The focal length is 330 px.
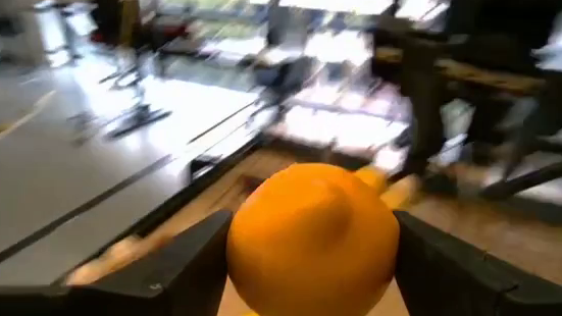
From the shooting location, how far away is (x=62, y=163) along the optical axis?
2.42 metres

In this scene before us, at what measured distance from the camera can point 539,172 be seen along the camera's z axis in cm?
60.7

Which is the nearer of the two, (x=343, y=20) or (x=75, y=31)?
(x=343, y=20)

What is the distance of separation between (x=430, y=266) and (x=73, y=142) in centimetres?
320.5

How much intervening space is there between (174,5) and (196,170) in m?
3.38

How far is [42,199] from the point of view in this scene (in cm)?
203.5

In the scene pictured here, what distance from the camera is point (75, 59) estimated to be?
386.7cm

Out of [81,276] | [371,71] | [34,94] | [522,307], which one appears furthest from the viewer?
[34,94]

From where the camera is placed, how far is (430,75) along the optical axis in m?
0.23

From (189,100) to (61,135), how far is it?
1326 millimetres

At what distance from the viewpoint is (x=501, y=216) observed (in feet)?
2.00

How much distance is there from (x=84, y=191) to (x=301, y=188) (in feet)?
7.95

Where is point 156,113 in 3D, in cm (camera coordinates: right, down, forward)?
(-123.9, -44.0, 330.0)

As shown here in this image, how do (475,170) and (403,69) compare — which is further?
(475,170)

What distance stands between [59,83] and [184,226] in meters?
4.35

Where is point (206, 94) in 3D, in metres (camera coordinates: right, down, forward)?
(-0.879, -0.751, 3.930)

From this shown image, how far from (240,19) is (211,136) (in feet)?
4.03

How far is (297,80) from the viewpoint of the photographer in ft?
9.24

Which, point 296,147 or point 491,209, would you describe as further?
point 296,147

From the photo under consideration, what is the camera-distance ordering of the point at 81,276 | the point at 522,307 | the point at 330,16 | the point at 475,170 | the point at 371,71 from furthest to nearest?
the point at 330,16, the point at 475,170, the point at 81,276, the point at 371,71, the point at 522,307

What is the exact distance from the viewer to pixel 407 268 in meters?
0.09

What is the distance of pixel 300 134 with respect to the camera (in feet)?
2.86

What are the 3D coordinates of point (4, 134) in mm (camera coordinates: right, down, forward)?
(-2359, -204, 2800)
